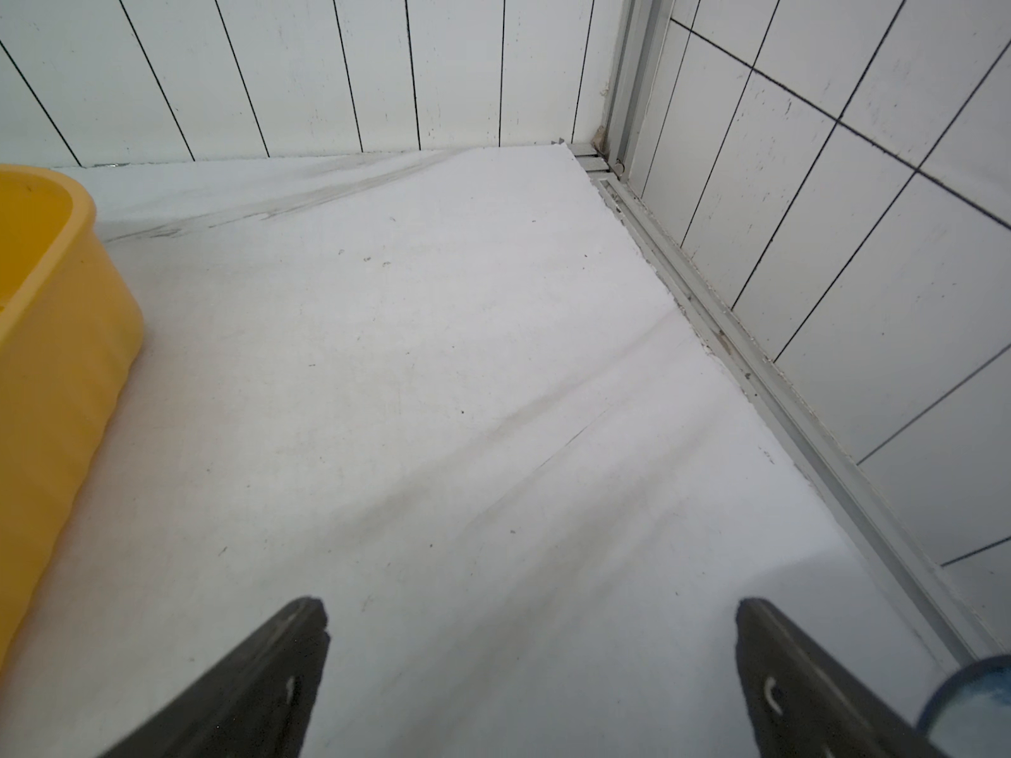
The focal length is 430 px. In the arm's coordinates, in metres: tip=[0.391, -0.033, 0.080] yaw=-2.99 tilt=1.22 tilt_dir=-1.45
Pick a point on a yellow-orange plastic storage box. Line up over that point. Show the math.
Yellow-orange plastic storage box: at (31, 246)
Going straight down, the gripper lands at: (519, 680)
Error right in the image ~ -0.237 m
Error up in the image ~ 0.149 m
Image right, in the arm's axes = (cos(yaw), sin(yaw)) = (cos(-2.99), sin(-2.99)) = (-0.989, -0.151)
Image up, in the arm's axes = (-sin(yaw), cos(yaw)) = (0.151, -0.989)
Move = error right * image right + error up * image up = -0.237 * (-0.989, -0.151) + 0.149 * (0.151, -0.989) = (0.257, -0.112) m
Target = tip + move = (0.391, -0.033) + (0.257, -0.112) = (0.648, -0.145) m
Distance to move = sqrt(0.257**2 + (-0.112)**2) = 0.280 m
Lined up to begin with (within 0.02 m)? 0.280 >= 0.02, so no
